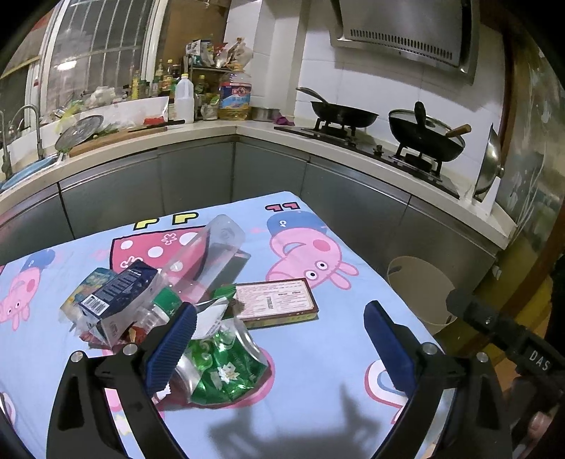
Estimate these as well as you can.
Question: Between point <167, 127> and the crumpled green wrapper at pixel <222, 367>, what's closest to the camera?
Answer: The crumpled green wrapper at pixel <222, 367>

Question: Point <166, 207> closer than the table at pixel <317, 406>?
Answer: No

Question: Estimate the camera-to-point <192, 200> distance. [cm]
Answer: ~88.3 centimeters

